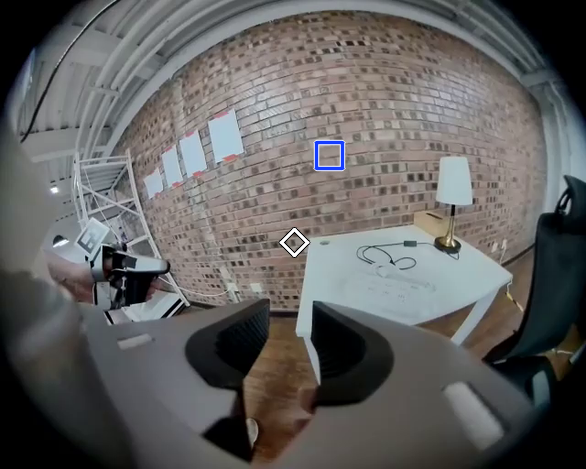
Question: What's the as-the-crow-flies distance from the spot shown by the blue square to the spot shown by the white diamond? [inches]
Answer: 21.8

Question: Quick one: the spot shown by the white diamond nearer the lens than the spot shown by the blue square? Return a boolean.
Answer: false

